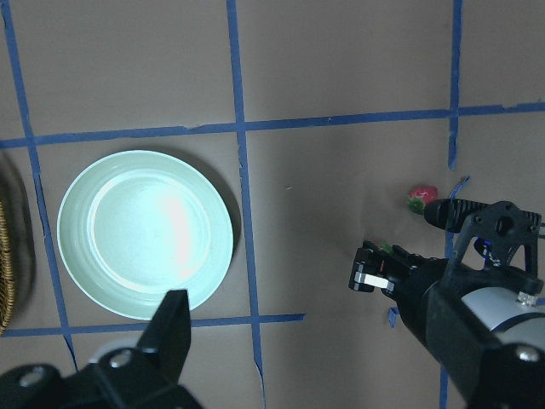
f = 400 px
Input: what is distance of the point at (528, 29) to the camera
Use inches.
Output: Estimated at 16.7 inches.
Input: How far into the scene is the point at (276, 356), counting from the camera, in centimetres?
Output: 51.0 centimetres, roughly.
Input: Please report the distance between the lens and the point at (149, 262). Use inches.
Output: That's 18.7 inches.
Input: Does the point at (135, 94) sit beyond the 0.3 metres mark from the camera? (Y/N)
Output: Y
